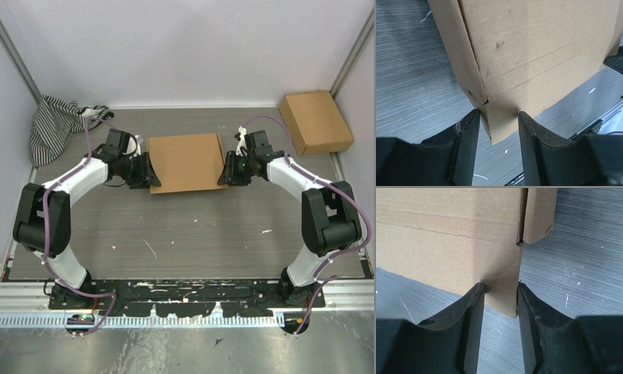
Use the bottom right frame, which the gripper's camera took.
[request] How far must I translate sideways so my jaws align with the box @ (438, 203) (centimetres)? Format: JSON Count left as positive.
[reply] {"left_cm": 4.6}
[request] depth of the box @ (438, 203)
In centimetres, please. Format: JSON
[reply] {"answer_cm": 14.0}
